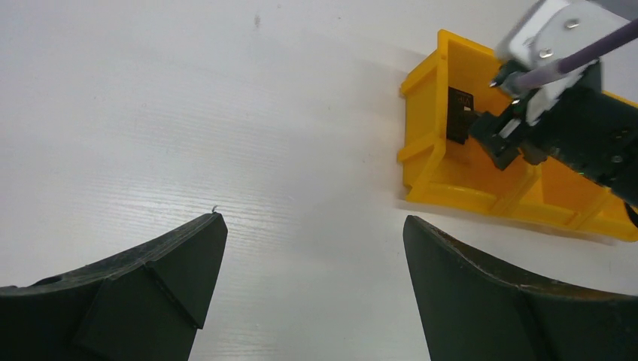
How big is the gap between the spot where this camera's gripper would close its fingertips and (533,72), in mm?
158

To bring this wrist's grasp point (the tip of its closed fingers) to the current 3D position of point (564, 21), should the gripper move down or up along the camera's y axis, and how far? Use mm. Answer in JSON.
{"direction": "up", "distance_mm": 111}

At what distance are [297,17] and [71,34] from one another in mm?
224

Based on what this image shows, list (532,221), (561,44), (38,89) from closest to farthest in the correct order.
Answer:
(561,44) < (38,89) < (532,221)

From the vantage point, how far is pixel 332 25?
392 millimetres

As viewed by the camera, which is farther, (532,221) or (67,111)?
(532,221)

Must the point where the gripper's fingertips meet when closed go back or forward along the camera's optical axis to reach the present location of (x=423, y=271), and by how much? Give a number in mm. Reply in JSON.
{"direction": "back", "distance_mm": 32}

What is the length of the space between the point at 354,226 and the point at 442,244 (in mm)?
240

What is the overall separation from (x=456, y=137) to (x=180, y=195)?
0.322 m

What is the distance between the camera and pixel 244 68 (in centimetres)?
34.2

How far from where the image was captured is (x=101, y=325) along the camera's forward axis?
6.9 centimetres

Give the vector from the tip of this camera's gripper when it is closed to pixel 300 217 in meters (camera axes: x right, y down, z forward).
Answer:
(-0.018, 0.016, 0.175)

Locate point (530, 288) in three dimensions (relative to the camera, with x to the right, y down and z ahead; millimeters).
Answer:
(43, 22, 67)

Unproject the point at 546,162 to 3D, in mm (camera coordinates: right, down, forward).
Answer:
(304, -30, 441)

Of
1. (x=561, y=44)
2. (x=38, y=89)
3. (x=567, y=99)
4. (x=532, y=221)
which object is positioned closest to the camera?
(x=561, y=44)

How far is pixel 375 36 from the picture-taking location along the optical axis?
1.343ft

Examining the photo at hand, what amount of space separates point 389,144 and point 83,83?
12.10 inches

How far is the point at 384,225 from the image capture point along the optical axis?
352mm

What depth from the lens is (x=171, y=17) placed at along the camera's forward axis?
329mm

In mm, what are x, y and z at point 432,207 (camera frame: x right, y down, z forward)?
(126, 27, 377)

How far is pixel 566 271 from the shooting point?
16.68 inches

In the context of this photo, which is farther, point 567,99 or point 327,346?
point 327,346

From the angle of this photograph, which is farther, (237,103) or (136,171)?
(237,103)

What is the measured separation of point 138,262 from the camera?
8.7 cm

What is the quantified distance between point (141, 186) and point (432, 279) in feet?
0.867

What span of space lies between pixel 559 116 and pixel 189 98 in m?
0.315

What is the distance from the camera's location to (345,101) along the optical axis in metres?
0.373
